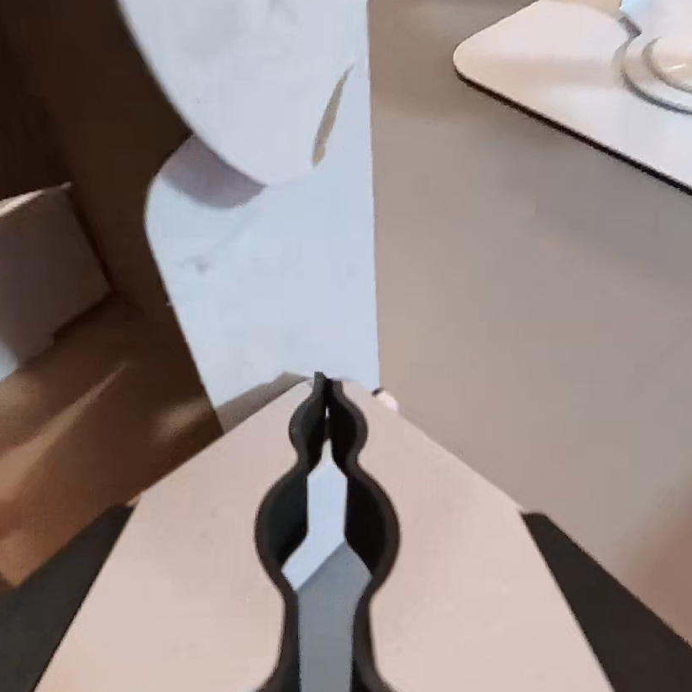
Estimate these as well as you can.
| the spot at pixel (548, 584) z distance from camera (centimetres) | 8.0 |
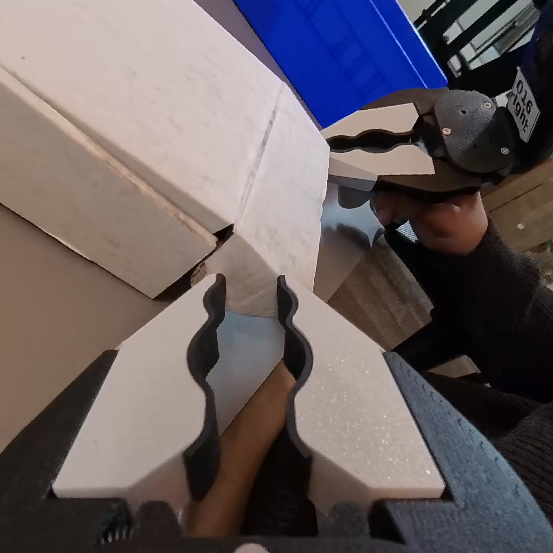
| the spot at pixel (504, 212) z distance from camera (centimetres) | 395.9 |
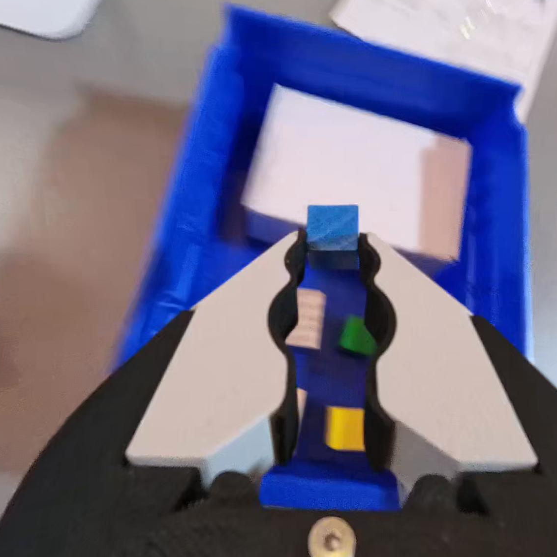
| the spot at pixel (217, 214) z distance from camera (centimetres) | 32.6 |
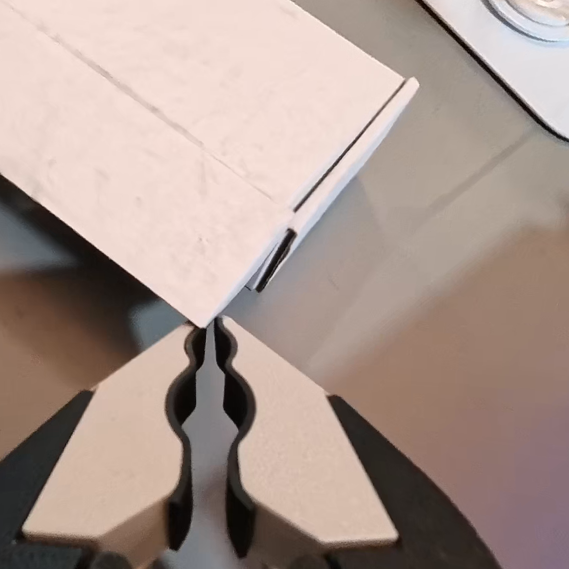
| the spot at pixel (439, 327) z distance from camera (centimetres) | 22.0 |
